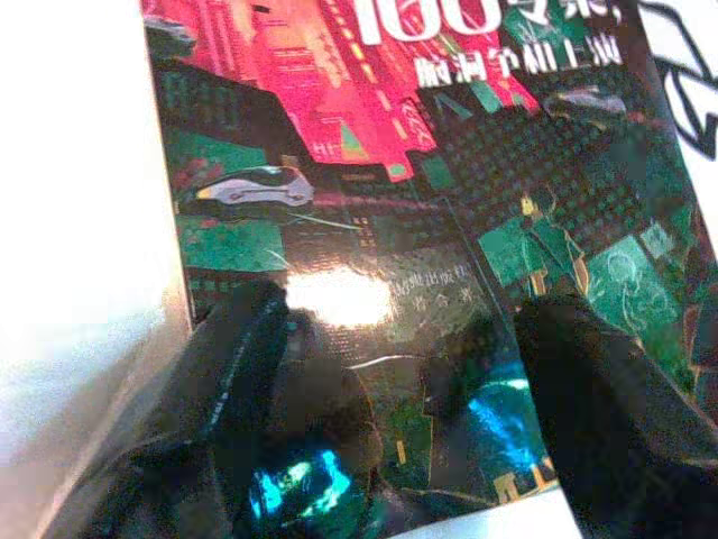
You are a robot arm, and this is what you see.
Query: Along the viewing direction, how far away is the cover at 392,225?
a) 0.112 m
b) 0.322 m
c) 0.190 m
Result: a
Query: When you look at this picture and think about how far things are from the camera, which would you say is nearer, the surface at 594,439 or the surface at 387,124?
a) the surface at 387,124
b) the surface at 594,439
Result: b
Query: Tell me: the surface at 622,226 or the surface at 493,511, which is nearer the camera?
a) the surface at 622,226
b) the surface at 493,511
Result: b
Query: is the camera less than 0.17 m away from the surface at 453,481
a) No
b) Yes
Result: b
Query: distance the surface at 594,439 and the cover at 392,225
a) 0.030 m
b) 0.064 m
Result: b
